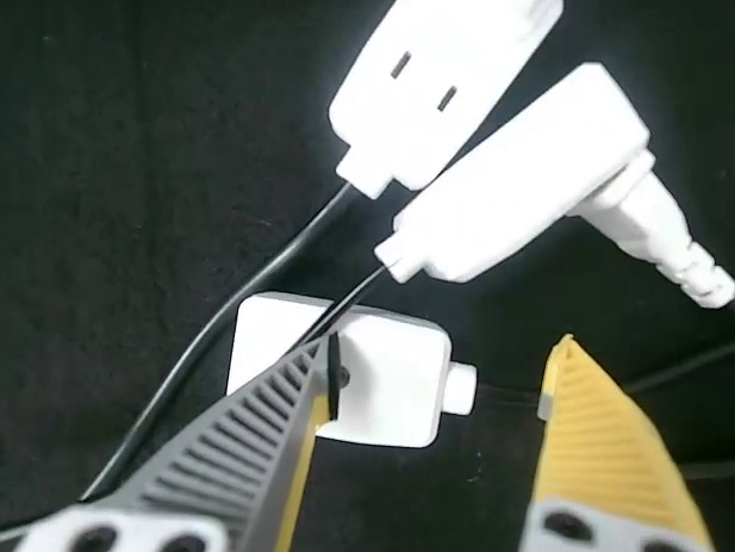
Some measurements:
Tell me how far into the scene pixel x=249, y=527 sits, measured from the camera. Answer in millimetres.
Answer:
Roughly 78 millimetres
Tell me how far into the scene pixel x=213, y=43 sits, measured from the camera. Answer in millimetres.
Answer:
Roughly 115 millimetres
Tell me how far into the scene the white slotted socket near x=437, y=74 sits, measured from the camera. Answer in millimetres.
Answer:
Roughly 97 millimetres
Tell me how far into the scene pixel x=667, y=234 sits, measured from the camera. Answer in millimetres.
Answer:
Roughly 104 millimetres
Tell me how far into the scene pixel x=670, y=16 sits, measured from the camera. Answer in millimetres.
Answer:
Roughly 112 millimetres
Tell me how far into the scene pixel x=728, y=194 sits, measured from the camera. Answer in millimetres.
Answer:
Roughly 118 millimetres
